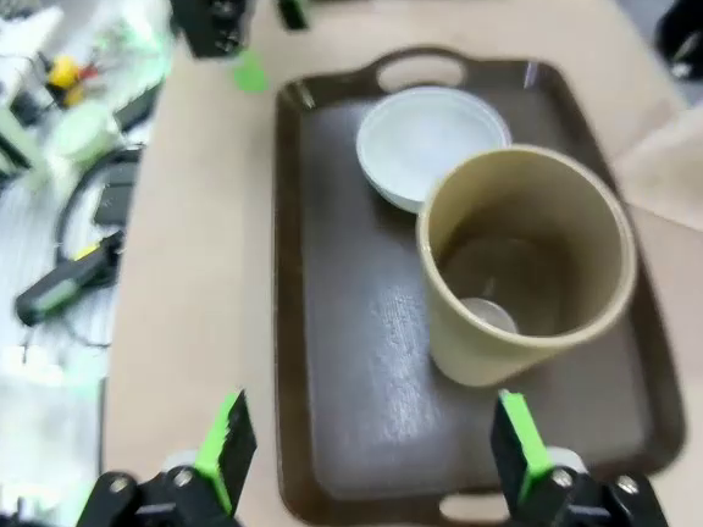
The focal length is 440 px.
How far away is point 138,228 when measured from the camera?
390 millimetres

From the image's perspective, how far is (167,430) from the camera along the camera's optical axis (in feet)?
1.00

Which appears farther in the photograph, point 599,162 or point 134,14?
point 134,14

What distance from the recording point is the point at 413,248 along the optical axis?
0.34 metres

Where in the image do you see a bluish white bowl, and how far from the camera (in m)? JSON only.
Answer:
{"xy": [431, 145], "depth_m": 0.354}

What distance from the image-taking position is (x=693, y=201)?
1.083 feet

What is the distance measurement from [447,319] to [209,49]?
0.23 meters

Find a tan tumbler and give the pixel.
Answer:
[526, 266]

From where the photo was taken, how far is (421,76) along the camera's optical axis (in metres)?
0.41

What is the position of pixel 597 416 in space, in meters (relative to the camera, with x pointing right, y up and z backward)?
(0.174, -0.108, -0.268)

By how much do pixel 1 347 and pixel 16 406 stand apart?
0.807 ft

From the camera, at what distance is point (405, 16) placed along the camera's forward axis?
48.1 cm

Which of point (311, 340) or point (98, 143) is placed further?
point (98, 143)

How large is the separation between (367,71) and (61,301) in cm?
48.7

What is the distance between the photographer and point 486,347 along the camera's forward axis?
16.3 centimetres

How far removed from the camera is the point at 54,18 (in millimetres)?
853

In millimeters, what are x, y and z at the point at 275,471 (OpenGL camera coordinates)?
(-55, -146, -286)

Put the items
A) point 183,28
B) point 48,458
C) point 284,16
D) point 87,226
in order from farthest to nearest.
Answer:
point 87,226
point 48,458
point 284,16
point 183,28

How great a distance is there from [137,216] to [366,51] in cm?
30.0
